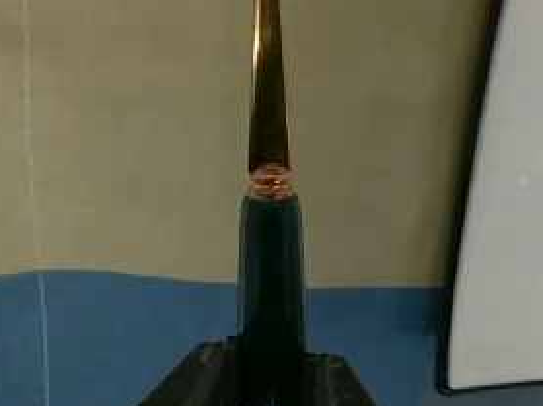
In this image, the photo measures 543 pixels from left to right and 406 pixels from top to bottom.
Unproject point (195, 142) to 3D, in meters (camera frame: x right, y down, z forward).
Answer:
(-0.021, -0.016, 0.216)

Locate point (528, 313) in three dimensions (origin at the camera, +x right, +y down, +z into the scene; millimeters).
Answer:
(83, 36, 240)

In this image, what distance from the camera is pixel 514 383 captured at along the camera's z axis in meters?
0.241

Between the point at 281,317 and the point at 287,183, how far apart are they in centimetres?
2.4

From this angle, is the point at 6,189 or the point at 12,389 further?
the point at 12,389

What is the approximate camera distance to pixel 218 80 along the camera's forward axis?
0.690 feet

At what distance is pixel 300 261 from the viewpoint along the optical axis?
0.136 m

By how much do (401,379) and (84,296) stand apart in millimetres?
107

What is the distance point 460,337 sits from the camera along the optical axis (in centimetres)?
23.4

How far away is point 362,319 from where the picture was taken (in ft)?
0.795

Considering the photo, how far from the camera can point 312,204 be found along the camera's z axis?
8.92 inches

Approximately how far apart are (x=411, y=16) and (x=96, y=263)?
11.3 cm

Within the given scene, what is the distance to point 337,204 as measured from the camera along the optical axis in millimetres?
227

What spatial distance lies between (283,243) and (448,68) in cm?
10.6

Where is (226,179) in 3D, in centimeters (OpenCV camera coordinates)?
(-1.3, -0.6, 22.1)

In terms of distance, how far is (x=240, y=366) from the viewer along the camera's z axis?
0.139 m

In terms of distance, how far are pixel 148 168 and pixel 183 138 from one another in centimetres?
1.3

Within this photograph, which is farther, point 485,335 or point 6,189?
point 485,335

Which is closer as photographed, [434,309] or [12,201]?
[12,201]

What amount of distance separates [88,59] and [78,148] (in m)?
0.025

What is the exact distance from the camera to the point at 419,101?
0.218 metres
